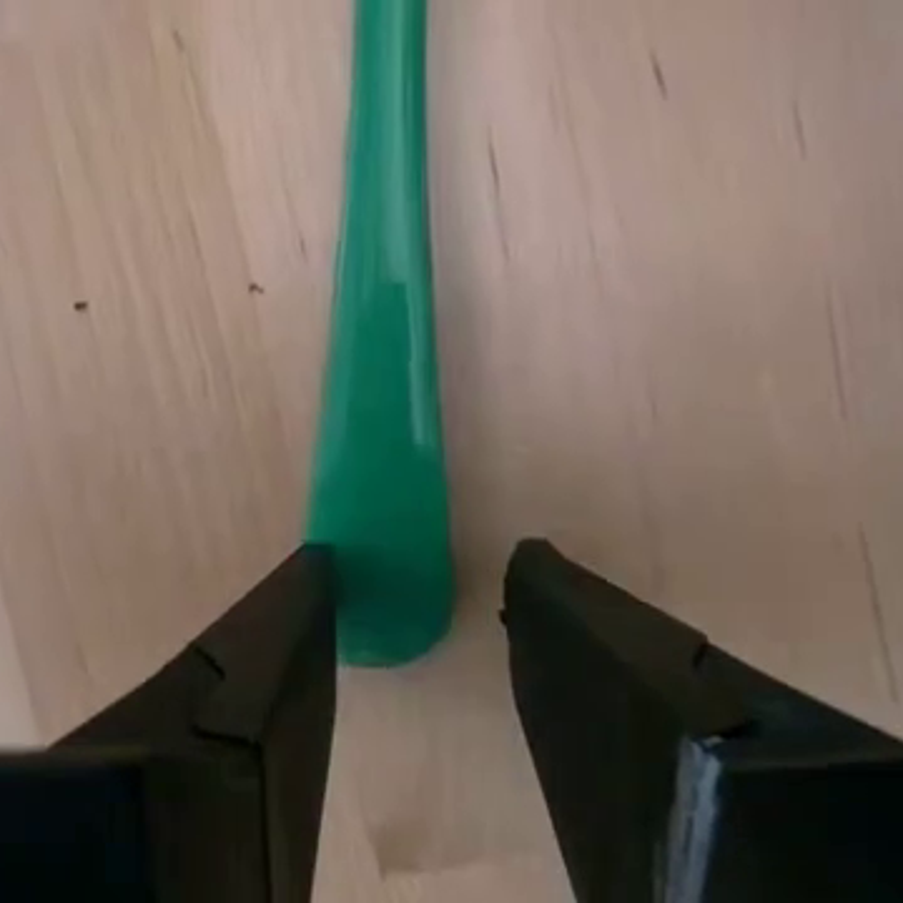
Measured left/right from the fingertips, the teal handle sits 0.2 inches to the left.
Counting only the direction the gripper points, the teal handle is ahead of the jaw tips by 0.2 inches.
